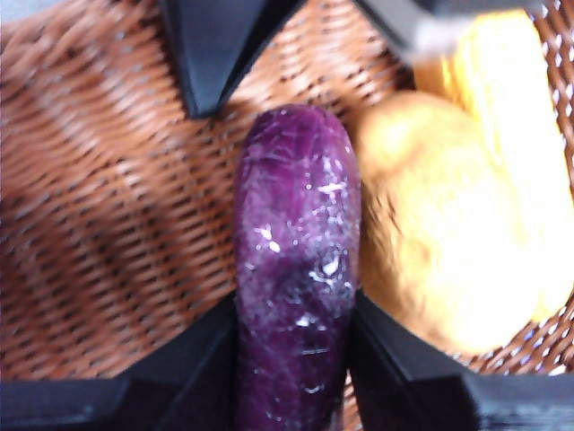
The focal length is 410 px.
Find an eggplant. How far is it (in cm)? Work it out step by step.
Pixel: (296, 250)
Endpoints: (237, 267), (357, 267)
Apparent size = 357 - 237 = 120 px
Actual size ≈ 2.9 cm
Depth = focal length * actual size / apparent size = 410 * 2.9 / 120 = 9.9 cm
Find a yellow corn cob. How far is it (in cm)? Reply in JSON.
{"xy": [511, 116], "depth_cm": 15.2}
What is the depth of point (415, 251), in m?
0.133
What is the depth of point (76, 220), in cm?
17.0
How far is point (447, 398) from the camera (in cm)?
5.5
